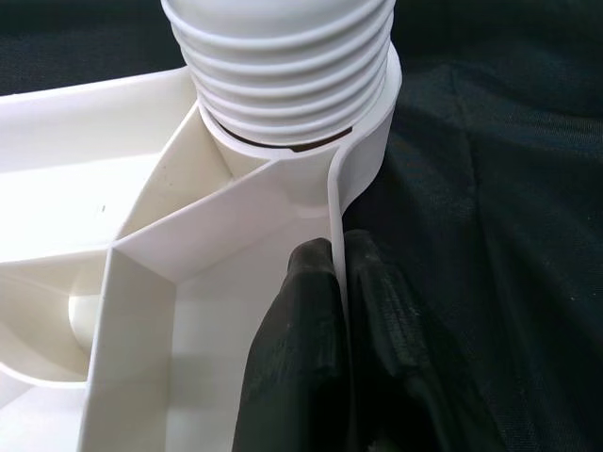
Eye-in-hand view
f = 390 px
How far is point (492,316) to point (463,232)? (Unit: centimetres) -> about 2.8 centimetres
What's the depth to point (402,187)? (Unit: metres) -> about 0.134 metres
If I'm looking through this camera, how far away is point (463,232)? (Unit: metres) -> about 0.124 metres
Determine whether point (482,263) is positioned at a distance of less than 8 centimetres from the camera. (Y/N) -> N
